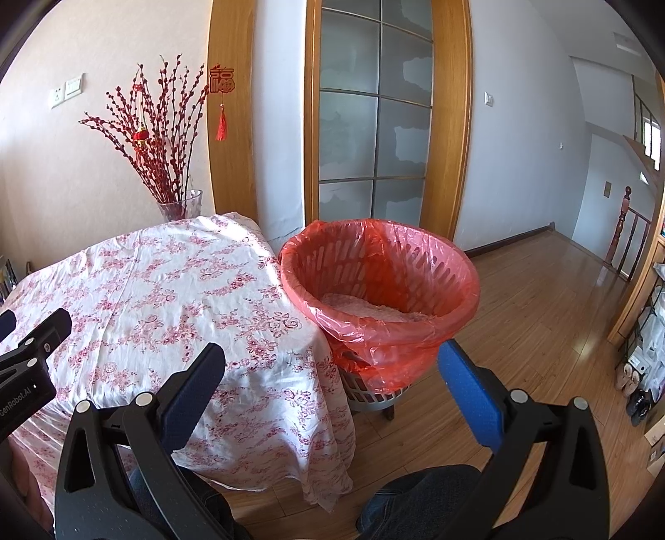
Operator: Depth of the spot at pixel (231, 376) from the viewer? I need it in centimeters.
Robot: approximately 20.8 cm
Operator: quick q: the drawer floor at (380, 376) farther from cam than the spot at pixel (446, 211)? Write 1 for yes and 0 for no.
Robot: not in this picture
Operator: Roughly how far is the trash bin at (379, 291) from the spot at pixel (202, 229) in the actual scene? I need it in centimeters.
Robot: approximately 37.6 cm
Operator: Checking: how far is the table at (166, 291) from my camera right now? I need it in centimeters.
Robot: approximately 29.4 cm
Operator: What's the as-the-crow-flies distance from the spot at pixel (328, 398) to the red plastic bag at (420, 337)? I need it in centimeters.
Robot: approximately 14.9 cm
